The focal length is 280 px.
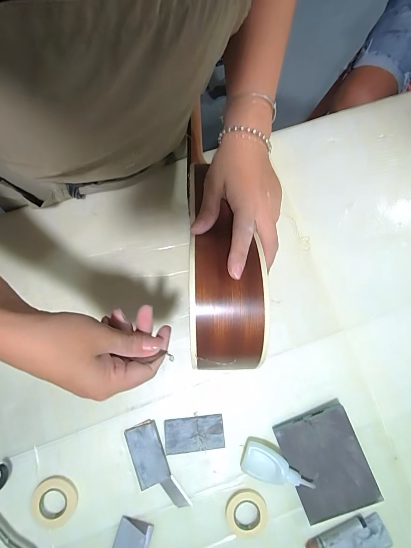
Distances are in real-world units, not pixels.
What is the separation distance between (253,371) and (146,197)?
0.30 m

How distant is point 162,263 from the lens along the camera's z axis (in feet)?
1.38

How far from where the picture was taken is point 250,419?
0.38 meters

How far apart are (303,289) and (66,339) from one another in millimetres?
331

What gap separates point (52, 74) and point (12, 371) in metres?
0.39

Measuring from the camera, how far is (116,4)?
139 mm

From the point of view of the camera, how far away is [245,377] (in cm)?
39.6

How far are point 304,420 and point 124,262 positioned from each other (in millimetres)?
330

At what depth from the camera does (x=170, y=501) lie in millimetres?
365

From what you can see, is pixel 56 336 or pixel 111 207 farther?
pixel 111 207

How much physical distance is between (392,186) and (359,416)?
350mm

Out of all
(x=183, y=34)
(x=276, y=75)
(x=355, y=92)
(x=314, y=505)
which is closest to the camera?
(x=183, y=34)

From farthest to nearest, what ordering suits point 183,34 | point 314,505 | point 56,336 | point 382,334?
1. point 382,334
2. point 314,505
3. point 56,336
4. point 183,34

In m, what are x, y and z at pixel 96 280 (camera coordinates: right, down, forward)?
(-0.156, 0.010, 0.406)

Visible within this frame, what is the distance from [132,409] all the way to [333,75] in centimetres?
203.3

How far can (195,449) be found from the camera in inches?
14.56

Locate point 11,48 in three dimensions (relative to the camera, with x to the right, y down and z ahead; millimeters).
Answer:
(-94, -109, 136)

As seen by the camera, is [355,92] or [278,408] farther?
[355,92]

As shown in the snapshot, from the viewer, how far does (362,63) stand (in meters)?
0.68

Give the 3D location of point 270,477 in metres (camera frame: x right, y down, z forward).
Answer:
(0.082, 0.259, 0.358)

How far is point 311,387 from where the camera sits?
1.278 feet

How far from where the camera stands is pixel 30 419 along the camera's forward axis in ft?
1.25
